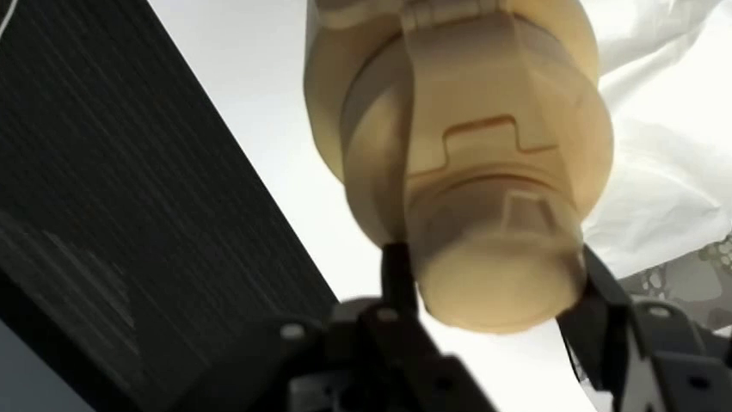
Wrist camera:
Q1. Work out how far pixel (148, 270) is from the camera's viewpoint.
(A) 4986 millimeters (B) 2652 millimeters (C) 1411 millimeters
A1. (C)

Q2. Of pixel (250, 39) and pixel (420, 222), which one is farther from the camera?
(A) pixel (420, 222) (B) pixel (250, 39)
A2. (B)

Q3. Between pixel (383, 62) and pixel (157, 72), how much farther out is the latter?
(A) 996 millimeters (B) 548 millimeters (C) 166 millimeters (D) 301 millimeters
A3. (A)

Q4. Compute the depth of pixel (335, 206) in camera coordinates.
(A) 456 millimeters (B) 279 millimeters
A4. (A)

